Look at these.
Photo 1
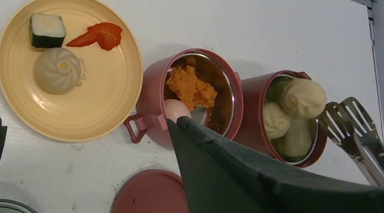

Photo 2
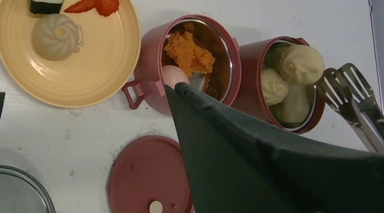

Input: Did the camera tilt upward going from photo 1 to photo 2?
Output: no
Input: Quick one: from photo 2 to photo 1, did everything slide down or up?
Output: down
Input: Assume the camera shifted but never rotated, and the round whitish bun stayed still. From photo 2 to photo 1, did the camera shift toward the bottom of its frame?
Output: no
